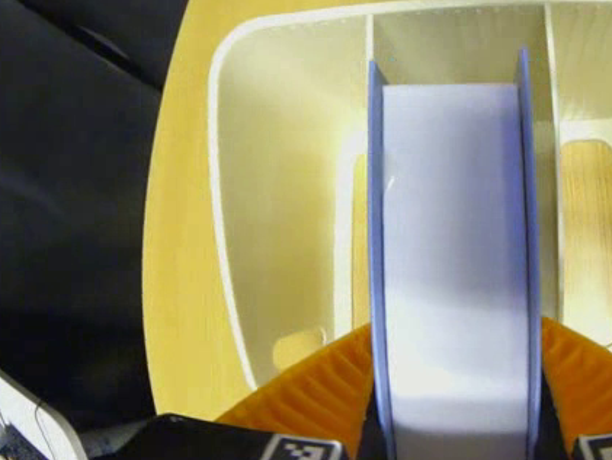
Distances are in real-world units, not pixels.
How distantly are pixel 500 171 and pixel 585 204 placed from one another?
0.825ft

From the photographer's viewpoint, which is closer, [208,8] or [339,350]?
[339,350]

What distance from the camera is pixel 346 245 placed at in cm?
38.0

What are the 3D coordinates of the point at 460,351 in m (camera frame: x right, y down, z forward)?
(0.035, 0.036, 0.107)

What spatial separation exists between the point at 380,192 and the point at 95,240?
742 mm

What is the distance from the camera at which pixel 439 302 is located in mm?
110

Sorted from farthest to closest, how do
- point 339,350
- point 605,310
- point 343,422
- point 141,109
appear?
1. point 141,109
2. point 605,310
3. point 339,350
4. point 343,422

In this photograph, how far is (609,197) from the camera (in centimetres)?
29.2

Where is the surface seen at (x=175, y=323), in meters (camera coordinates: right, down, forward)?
(-0.136, 0.110, 0.447)

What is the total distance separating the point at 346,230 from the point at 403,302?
267mm

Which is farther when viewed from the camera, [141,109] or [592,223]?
[141,109]

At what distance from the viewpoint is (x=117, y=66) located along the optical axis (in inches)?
24.57

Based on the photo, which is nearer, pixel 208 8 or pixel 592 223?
pixel 592 223

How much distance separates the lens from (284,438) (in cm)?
8.6

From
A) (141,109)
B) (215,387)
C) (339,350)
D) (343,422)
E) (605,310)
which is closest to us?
(343,422)

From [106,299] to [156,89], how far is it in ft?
1.421

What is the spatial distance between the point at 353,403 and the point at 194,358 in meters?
0.368

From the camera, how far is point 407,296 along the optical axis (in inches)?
4.47

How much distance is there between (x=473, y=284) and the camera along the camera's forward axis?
0.107 meters

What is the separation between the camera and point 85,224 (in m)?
0.715

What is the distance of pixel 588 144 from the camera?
29.6 cm

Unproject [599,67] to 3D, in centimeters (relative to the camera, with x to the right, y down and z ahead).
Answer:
(16.6, -10.3, 20.9)

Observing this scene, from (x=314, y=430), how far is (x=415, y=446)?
1.27 inches
